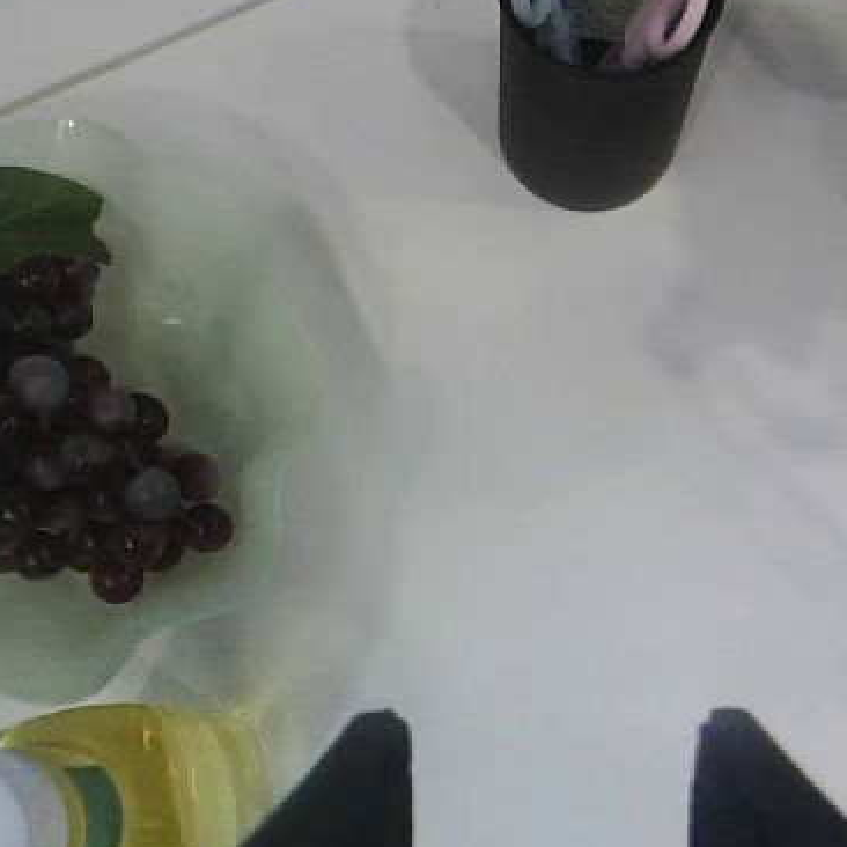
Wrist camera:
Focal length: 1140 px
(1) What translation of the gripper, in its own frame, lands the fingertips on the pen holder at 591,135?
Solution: right 1.8 cm, then up 4.2 cm, then forward 35.9 cm
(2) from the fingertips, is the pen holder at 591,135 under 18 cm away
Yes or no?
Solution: no
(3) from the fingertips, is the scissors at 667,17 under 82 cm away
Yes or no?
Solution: yes
